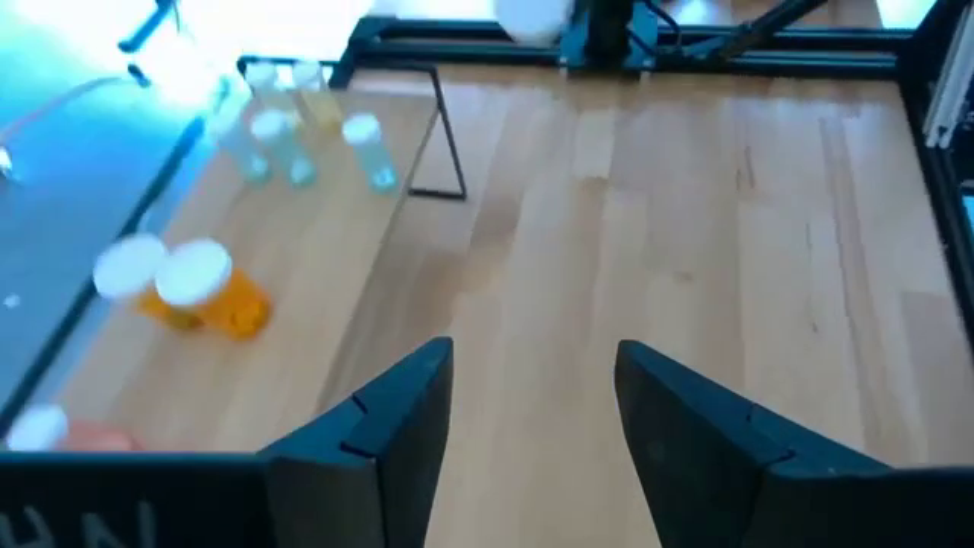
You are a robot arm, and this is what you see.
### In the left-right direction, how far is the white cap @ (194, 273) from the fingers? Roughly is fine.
Left by 0.20 metres

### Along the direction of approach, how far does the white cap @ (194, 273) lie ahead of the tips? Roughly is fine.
0.19 metres

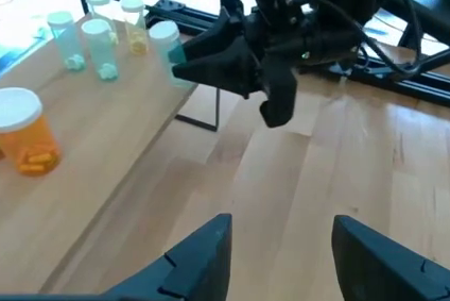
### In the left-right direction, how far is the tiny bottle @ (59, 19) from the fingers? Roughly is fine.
Left by 0.21 metres

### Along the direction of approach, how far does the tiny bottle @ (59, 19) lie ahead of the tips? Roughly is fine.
0.28 metres

